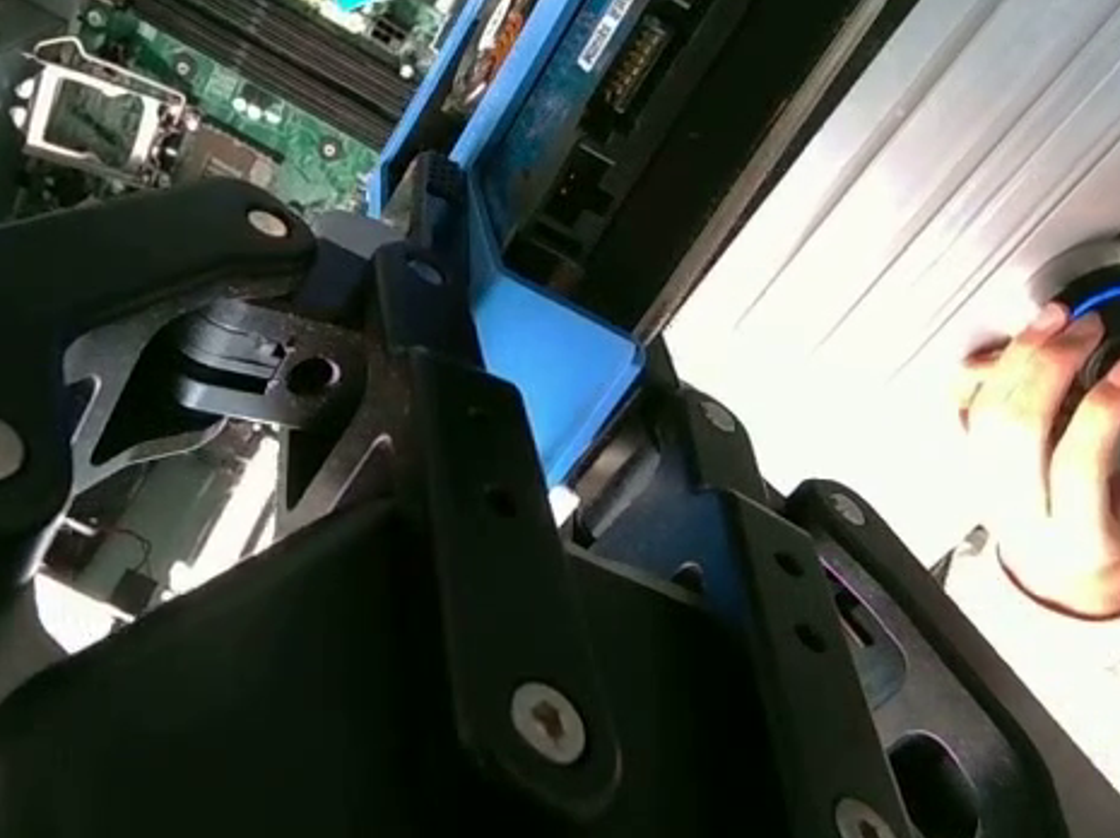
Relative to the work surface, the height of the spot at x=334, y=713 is 0.379 metres.
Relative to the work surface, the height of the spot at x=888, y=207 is 0.000 metres.
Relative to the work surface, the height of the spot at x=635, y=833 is 0.380 metres.
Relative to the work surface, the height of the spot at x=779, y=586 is 0.352 metres.
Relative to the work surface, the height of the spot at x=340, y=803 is 0.385 metres.
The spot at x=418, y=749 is 0.380 metres above the work surface.
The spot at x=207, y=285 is 0.340 metres above the work surface.
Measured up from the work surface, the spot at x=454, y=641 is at 0.375 metres.
